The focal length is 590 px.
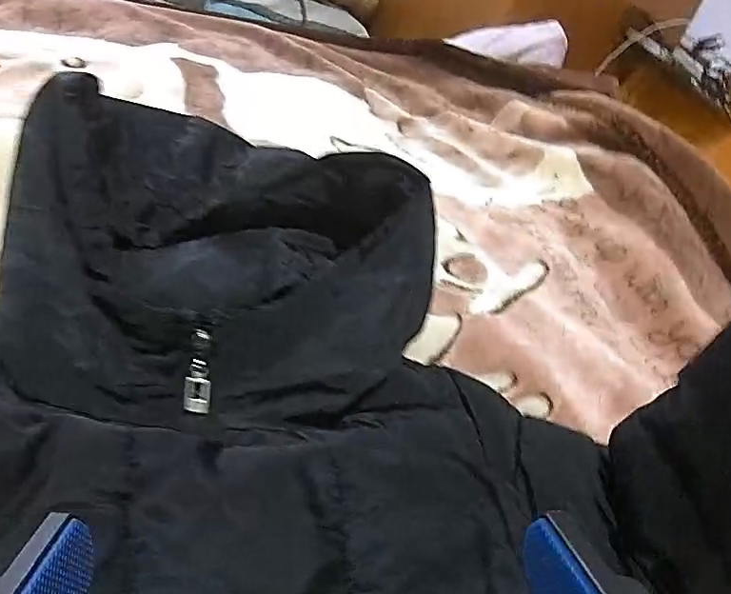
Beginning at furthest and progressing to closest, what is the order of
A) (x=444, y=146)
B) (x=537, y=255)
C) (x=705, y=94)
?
(x=705, y=94)
(x=444, y=146)
(x=537, y=255)

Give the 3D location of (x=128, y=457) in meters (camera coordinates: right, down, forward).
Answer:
(-0.092, 0.062, 0.209)

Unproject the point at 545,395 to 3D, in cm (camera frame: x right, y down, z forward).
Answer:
(14.9, 7.8, 46.0)

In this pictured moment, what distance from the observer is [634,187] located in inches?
31.38

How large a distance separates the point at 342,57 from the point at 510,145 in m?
0.350

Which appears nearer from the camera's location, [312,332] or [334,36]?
[312,332]

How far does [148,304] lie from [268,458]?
109mm

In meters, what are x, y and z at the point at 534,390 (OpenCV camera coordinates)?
(0.138, 0.074, 0.460)

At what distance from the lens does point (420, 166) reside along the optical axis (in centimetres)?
77.1

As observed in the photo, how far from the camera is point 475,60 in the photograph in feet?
3.626

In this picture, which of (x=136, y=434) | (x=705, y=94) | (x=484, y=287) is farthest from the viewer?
(x=705, y=94)

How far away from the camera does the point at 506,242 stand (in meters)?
0.657

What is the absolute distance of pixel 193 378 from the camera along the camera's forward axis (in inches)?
11.42

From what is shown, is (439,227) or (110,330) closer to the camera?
(110,330)

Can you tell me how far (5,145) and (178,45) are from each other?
41.1 centimetres

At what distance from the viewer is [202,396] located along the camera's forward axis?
0.289 metres

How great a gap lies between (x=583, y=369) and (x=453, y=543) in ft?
0.974

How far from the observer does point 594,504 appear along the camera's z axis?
345 millimetres

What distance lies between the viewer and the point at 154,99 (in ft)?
1.918

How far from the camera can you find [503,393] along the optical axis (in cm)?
45.1

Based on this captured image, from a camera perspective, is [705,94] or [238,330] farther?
[705,94]

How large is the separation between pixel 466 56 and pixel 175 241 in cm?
92.4

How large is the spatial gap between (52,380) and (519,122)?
0.907 m
